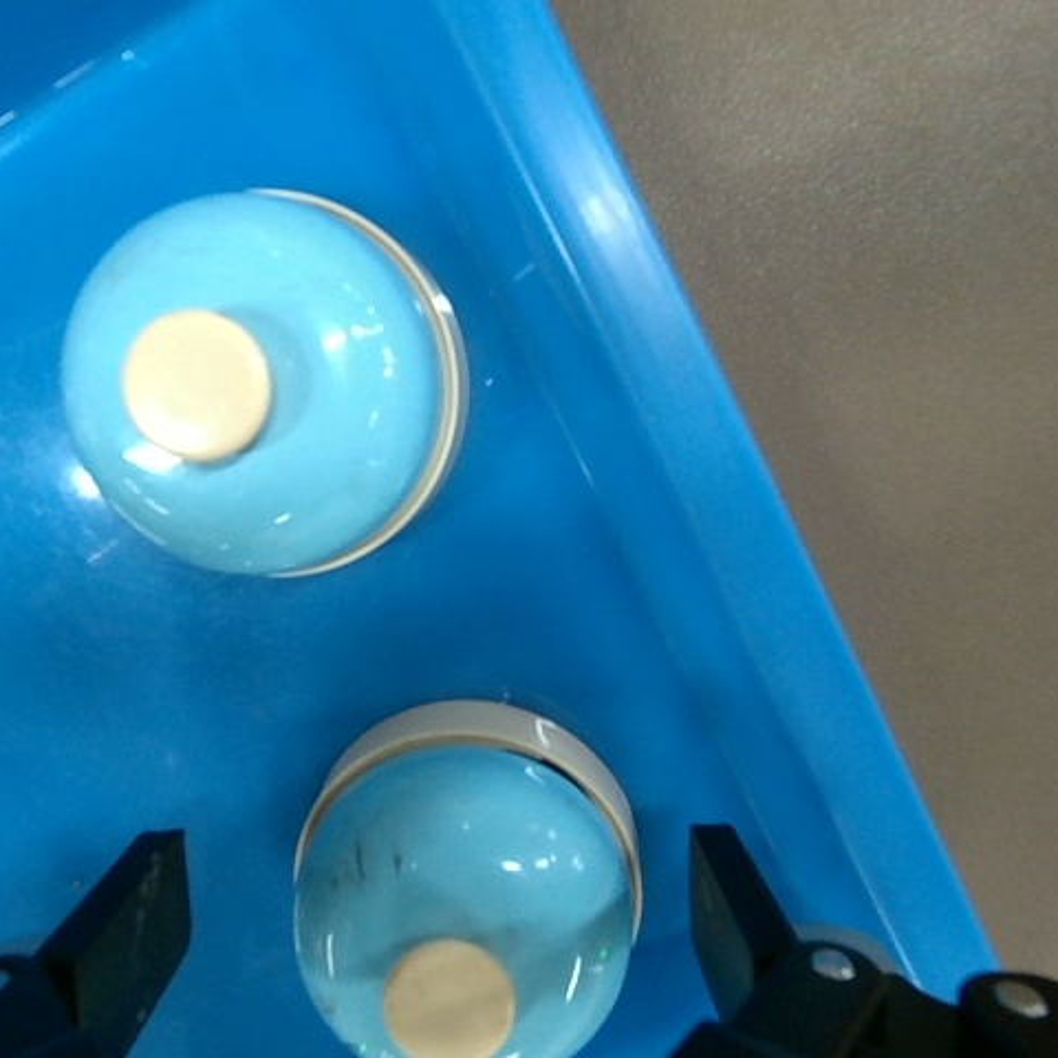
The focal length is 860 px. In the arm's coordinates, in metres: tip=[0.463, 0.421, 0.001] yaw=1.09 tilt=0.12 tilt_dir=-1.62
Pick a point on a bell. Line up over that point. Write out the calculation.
Bell: at (468, 871)
Spot straight below the gripper: (438, 842)
Error right in the image ≈ 0.011 m
Error up in the image ≈ 0.012 m, ignoring height (the point only appears below the landing spot because of the viewpoint)
Image right, in the arm's axes = (cos(yaw), sin(yaw)) = (cos(1.09), sin(1.09)) = (0.462, 0.887)
Image up, in the arm's axes = (-sin(yaw), cos(yaw)) = (-0.887, 0.462)
Move = error right * image right + error up * image up = 0.011 * (0.462, 0.887) + 0.012 * (-0.887, 0.462) = (-0.006, 0.015) m
New position = tip + move = (0.463, 0.421) + (-0.006, 0.015) = (0.457, 0.436) m
Distance to move = sqrt((-0.006)^2 + 0.015^2) = 0.016 m
Lined up before moving (within 0.02 m)? 0.016 < 0.02, so yes
